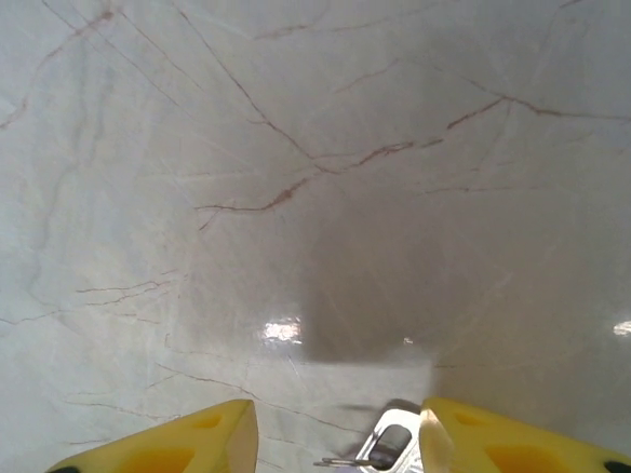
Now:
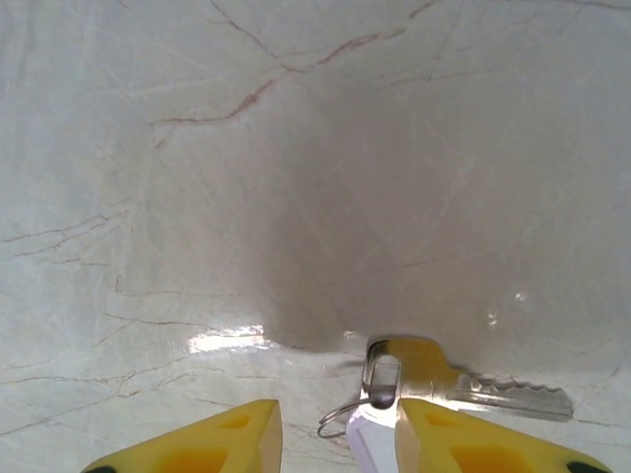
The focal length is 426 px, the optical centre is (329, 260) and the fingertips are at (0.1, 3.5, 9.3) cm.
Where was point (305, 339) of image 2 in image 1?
[330, 416]
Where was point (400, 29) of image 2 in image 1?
[436, 139]
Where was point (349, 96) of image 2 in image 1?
[382, 200]
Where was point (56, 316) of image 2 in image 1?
[117, 358]
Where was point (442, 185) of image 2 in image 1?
[476, 295]
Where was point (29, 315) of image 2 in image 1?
[96, 353]
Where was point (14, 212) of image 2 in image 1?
[85, 269]
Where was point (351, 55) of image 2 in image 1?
[385, 161]
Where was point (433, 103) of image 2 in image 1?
[470, 214]
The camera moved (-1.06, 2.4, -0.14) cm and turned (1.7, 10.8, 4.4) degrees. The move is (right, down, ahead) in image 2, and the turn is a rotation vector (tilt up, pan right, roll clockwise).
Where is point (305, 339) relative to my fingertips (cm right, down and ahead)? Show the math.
Match in image 1: (330, 416)
Lens distortion: small
Without the rotation = (330, 416) rotated by (-1.7, -10.8, -4.4) degrees = (261, 436)
Disparity in y = 436 - 339 = 97 px
Pixels from centre = 436 - 260 = 176 px
Depth = (focal length * move down - pixels from centre * move ahead) / disparity = (426 * 2.4 - 176 * (-0.14)) / 97 = (1022.4 - (-24.64)) / 97 = 1047.04 / 97 = 10.8 cm
Right of the camera = (x - centre x) * depth / focal length = (305 - 329) * 10.8 / 426 = -0.6 cm
Down from the camera = (y - centre y) * depth / focal length = (339 - 260) * 10.8 / 426 = 2.0 cm
Offset = (right, down, depth) - fingertips = (-0.6, 2.0, 10.8) - (0.1, 3.5, 9.3) = (-0.7, -1.5, 1.5) cm
Between the fingers? no
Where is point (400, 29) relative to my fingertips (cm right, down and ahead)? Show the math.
Match in image 1: (436, 139)
Lens distortion: small
Without the rotation = (436, 139) rotated by (-1.7, -10.8, -4.4) degrees = (344, 151)
Disparity in y = 151 - 29 = 122 px
Pixels from centre = 151 - 260 = -109 px
Depth = (focal length * move down - pixels from centre * move ahead) / disparity = (426 * 2.4 - (-109) * (-0.14)) / 122 = (1022.4 - 15.26) / 122 = 1007.14 / 122 = 8.3 cm
Right of the camera = (x - centre x) * depth / focal length = (400 - 329) * 8.3 / 426 = 1.4 cm
Down from the camera = (y - centre y) * depth / focal length = (29 - 260) * 8.3 / 426 = -4.5 cm
Offset = (right, down, depth) - fingertips = (1.4, -4.5, 8.3) - (0.1, 3.5, 9.3) = (1.3, -8.0, -1.0) cm
Between the fingers? no
